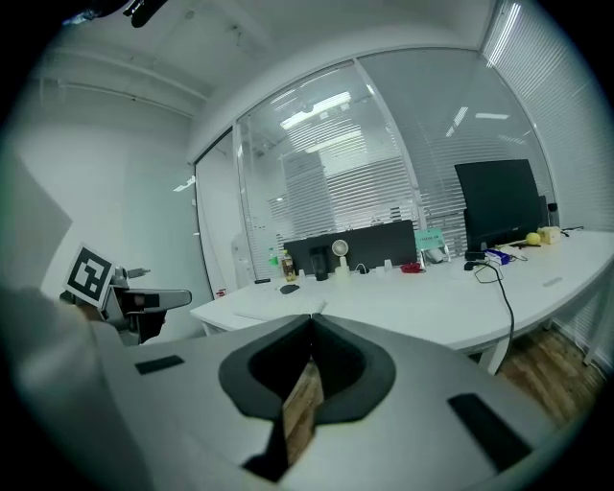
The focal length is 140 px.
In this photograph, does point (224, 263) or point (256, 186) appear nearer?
point (256, 186)

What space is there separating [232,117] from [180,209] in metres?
1.24

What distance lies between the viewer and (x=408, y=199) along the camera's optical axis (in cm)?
70.0

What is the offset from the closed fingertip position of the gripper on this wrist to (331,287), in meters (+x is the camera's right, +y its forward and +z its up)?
(0.112, 0.572, -0.157)

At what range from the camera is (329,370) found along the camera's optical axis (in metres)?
0.08

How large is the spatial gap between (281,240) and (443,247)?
40.04 inches

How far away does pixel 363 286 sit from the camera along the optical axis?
0.60 metres

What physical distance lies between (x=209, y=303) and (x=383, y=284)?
36.06 inches

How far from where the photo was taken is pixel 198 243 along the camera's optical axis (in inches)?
61.65

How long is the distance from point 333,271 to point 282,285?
0.32m

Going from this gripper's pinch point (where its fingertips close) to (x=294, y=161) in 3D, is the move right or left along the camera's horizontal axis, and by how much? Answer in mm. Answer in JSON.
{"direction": "left", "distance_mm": 110}

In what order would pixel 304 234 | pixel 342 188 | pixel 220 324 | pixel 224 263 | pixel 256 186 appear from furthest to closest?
pixel 224 263, pixel 256 186, pixel 304 234, pixel 342 188, pixel 220 324

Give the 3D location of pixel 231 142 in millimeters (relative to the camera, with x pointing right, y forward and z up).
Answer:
(-887, 1328, 1156)

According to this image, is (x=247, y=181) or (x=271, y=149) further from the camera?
(x=247, y=181)

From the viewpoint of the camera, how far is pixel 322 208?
93.1cm

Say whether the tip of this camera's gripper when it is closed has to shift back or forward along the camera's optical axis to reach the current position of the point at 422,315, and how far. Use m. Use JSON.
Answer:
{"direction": "forward", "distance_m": 0.191}

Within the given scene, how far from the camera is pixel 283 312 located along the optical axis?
46.1cm

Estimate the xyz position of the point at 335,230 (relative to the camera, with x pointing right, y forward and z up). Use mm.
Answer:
(161, 900, 84)

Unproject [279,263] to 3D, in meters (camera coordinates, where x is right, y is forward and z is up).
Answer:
(-0.212, 0.998, -0.137)

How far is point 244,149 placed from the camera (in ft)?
3.79

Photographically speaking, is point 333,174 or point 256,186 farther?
point 256,186

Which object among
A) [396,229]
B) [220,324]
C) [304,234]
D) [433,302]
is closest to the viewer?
[433,302]

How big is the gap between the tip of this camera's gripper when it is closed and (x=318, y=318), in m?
0.02

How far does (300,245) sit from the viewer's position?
0.93 m

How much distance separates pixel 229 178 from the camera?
1.42 metres

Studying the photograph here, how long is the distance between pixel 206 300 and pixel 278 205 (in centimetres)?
152.6

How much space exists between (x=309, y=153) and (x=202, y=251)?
1.69 m
